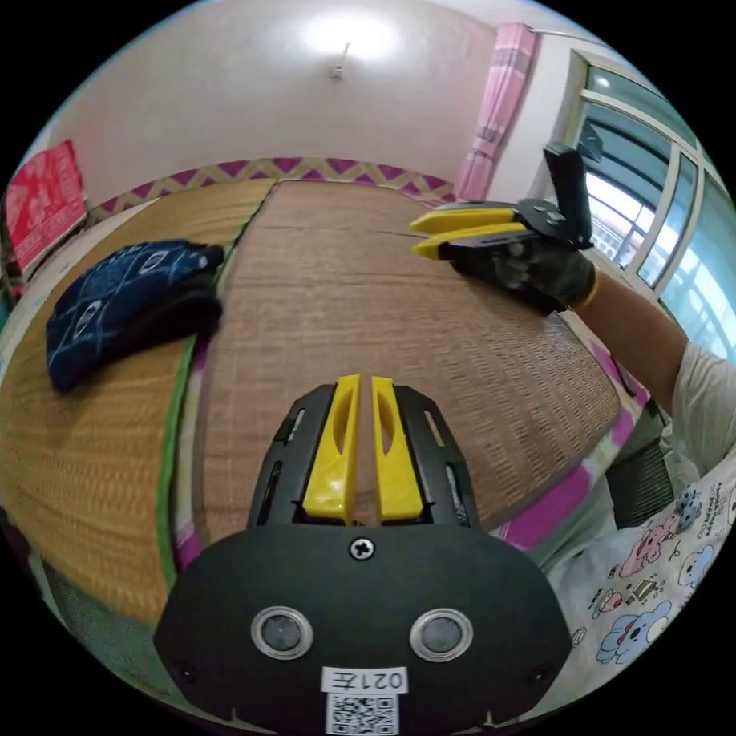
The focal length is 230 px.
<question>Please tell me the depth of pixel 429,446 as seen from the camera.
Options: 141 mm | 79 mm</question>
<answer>79 mm</answer>
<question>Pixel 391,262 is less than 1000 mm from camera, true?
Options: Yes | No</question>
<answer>Yes</answer>
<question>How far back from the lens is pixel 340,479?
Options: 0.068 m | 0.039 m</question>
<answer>0.068 m</answer>
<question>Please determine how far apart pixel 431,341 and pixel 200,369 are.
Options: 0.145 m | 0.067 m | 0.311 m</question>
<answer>0.311 m</answer>
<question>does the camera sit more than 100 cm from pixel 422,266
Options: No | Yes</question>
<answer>No</answer>
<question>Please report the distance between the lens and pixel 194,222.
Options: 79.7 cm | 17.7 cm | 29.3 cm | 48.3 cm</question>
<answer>48.3 cm</answer>
